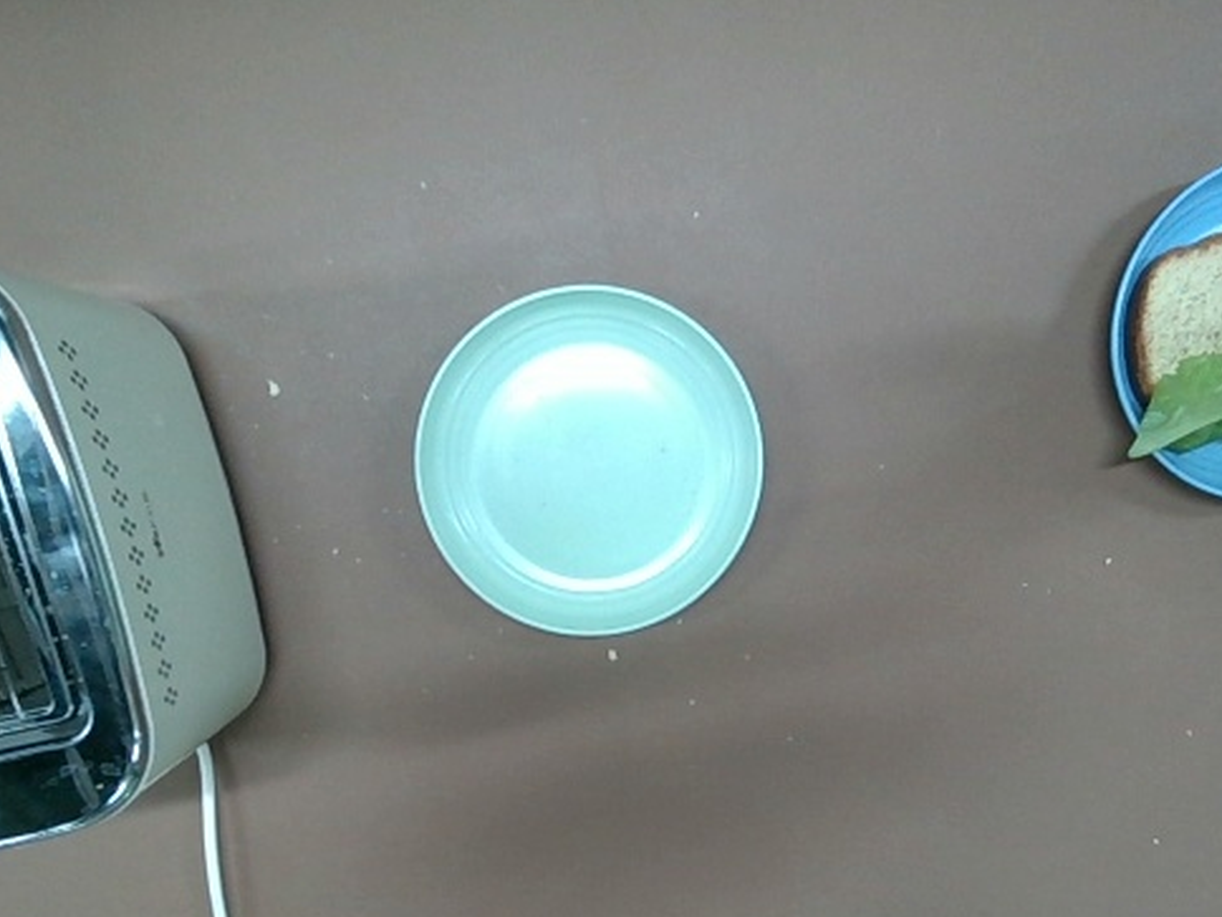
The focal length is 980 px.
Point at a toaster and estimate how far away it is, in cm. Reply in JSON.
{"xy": [13, 425], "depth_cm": 39.1}
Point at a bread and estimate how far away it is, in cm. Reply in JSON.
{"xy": [1205, 286], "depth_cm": 56.2}
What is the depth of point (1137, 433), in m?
0.568
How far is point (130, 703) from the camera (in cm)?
42.0
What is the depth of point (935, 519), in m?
0.598
